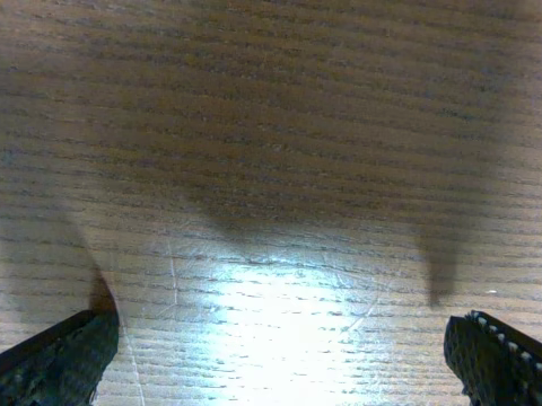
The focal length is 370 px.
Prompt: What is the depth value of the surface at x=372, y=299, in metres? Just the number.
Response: 0.102

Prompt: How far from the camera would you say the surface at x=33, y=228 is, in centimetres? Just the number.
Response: 8.9

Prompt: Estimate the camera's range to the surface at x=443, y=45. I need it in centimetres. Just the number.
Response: 8.1

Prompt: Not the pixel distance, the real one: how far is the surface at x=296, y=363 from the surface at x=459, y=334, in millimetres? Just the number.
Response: 46

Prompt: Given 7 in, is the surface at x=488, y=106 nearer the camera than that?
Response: Yep.

